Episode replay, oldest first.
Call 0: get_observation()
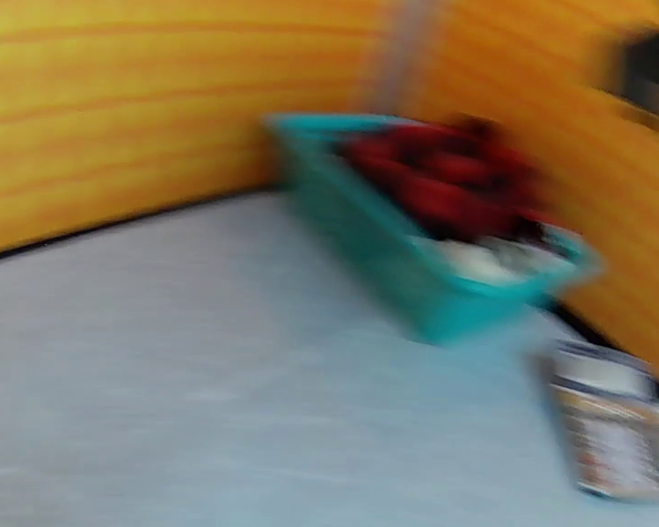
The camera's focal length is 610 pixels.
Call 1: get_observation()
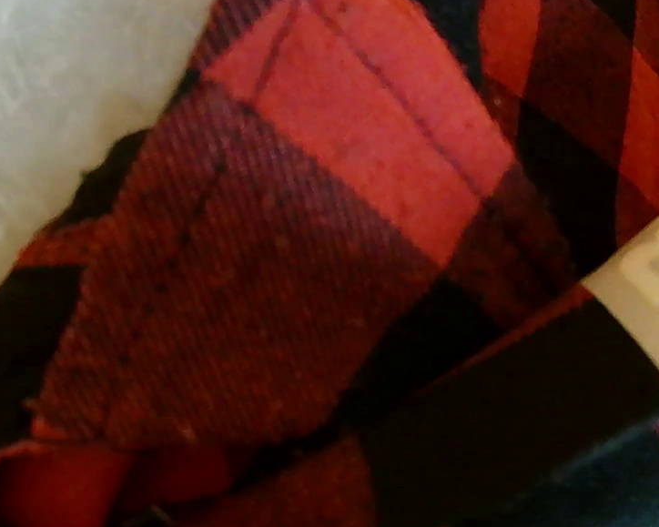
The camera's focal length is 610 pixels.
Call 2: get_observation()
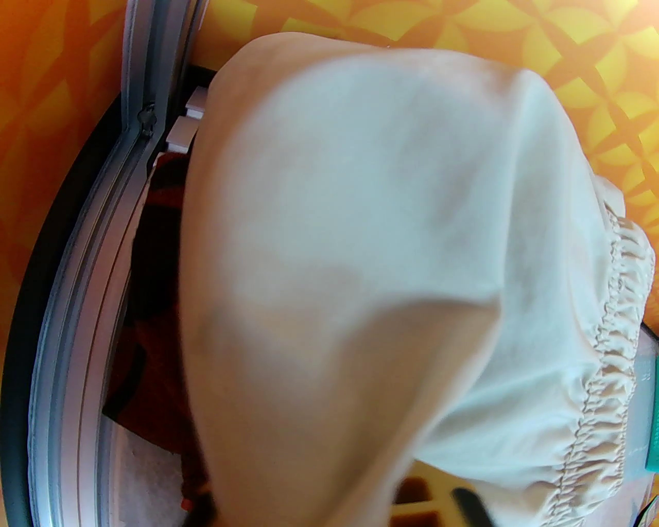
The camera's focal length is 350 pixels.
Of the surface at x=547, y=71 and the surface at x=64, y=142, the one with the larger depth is the surface at x=547, y=71.
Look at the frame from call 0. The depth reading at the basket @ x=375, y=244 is 624mm.
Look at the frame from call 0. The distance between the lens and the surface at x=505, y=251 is 611mm.
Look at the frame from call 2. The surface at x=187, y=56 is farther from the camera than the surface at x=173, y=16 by 40mm.
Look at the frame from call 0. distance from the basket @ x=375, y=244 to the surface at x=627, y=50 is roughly 331mm
